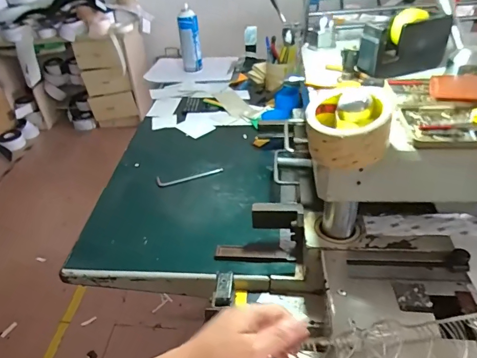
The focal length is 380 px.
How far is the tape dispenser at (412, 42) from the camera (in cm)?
60.6
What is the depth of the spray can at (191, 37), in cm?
123.0
